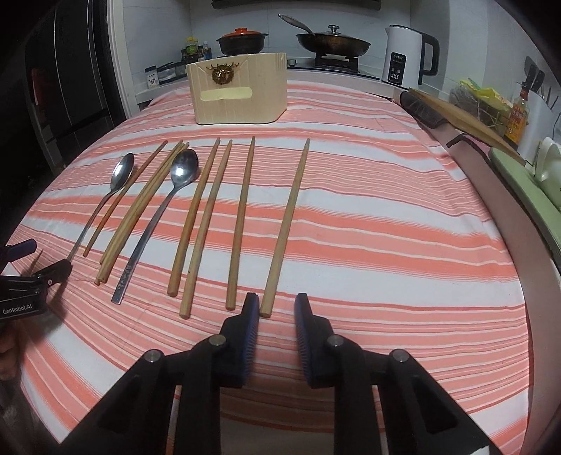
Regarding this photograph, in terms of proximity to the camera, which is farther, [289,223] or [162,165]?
[162,165]

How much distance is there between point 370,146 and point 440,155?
0.135 metres

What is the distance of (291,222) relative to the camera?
167 mm

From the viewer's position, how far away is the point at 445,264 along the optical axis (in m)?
0.134

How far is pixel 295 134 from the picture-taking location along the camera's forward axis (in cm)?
27.3

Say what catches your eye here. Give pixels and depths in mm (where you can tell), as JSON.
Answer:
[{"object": "wooden board", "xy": [463, 119]}, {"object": "pan", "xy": [333, 44]}, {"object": "beige wooden holder box", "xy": [238, 93], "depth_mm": 275}, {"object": "clay pot", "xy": [242, 40]}, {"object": "cloth", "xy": [386, 228], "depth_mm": 161}, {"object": "white kettle", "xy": [407, 56]}]

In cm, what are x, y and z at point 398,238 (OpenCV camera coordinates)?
(9.8, -0.2, 15.4)

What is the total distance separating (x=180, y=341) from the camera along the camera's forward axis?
108mm

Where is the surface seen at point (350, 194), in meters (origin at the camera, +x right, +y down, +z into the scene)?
(0.068, -0.043, 0.188)

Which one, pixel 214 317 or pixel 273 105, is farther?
pixel 273 105

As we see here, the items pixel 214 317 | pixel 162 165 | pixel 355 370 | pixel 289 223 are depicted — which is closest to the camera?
pixel 355 370

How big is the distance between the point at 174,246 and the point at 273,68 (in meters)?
0.291

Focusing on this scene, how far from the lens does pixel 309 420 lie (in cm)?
8.0

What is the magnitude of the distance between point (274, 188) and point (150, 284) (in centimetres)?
13.5

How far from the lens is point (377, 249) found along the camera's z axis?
149 mm

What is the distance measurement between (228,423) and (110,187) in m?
0.299

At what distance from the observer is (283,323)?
0.384 feet

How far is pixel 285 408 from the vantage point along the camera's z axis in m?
0.085
